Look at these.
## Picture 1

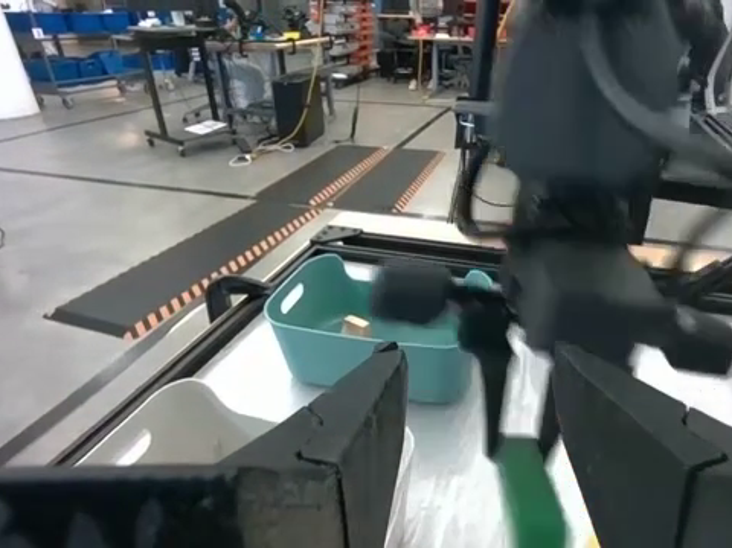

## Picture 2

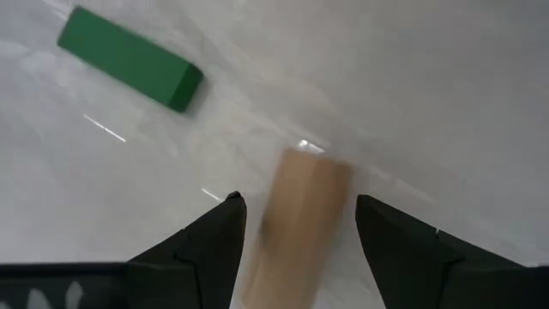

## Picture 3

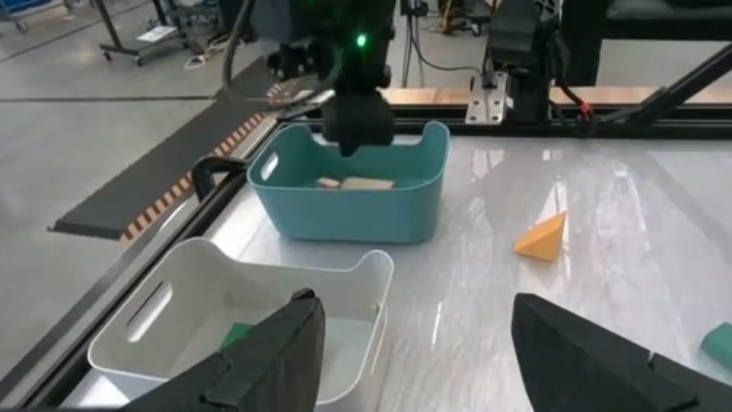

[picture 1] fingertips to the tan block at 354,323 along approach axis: 396 millimeters
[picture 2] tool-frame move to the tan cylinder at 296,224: 2 millimeters to the left, 12 millimeters down and 5 millimeters forward
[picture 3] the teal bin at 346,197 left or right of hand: left
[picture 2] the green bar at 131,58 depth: 142 millimeters
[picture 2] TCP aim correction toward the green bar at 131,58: 85 millimeters to the left and 54 millimeters up
